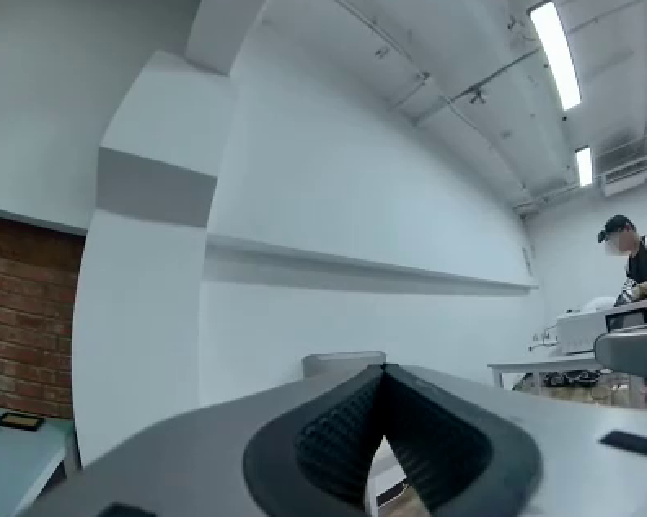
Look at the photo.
How far are the spot at (499, 181) and the spot at (496, 364) from each other? Measure in metres. Approximately 2.90 metres.
How far are the spot at (256, 167) and the spot at (321, 294) from each other? Measure in metres. Approximately 0.71 metres.
How far are the spot at (457, 266) and the spot at (188, 268) from each other? Measure in metres. Approximately 1.90 metres.
Is the spot at (188, 268) located more distant from the camera compared to the spot at (457, 266)? No.
